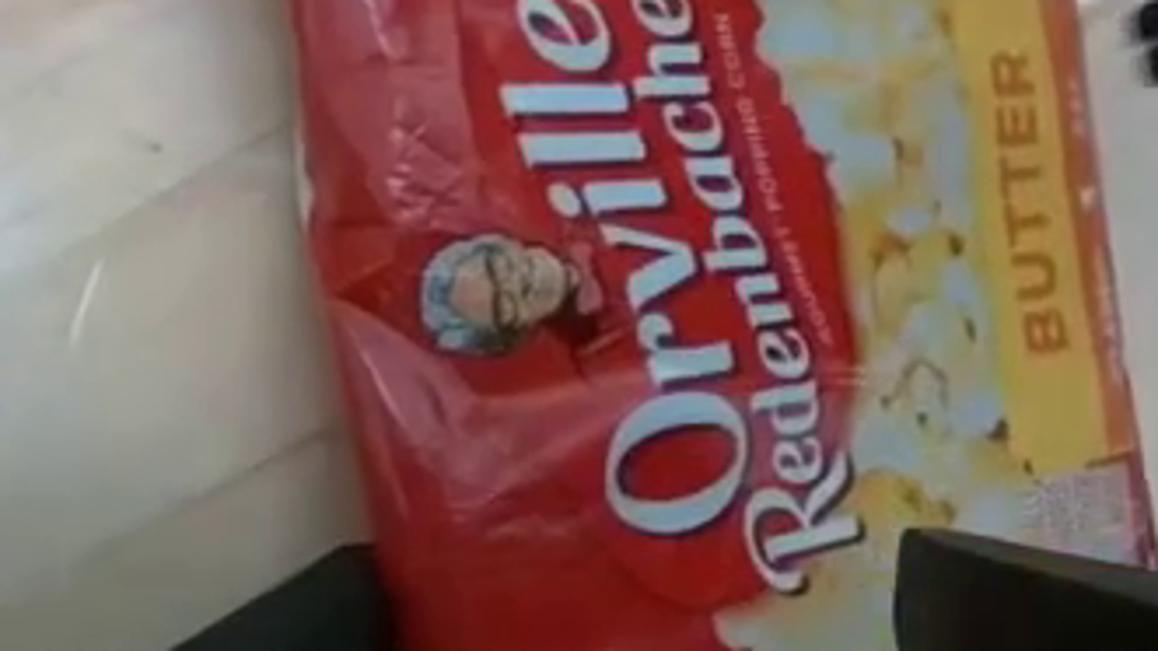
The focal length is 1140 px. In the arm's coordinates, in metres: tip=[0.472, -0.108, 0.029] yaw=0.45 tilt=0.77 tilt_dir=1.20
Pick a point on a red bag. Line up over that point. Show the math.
Red bag: at (704, 218)
Where the gripper would land: (642, 590)
Offset right in the image: about 0.004 m
Offset up in the image: about 0.035 m
Image right, in the arm's axes = (cos(yaw), sin(yaw)) = (cos(0.45), sin(0.45)) = (0.900, 0.435)
Image up, in the arm's axes = (-sin(yaw), cos(yaw)) = (-0.435, 0.900)
Move = offset right * image right + offset up * image up = 0.004 * (0.900, 0.435) + 0.035 * (-0.435, 0.900) = (-0.012, 0.033) m
Target = tip + move = (0.472, -0.108) + (-0.012, 0.033) = (0.460, -0.075) m
Distance to move = sqrt((-0.012)^2 + 0.033^2) = 0.035 m
Lined up before moving (within 0.02 m)? 0.035 >= 0.02, so no
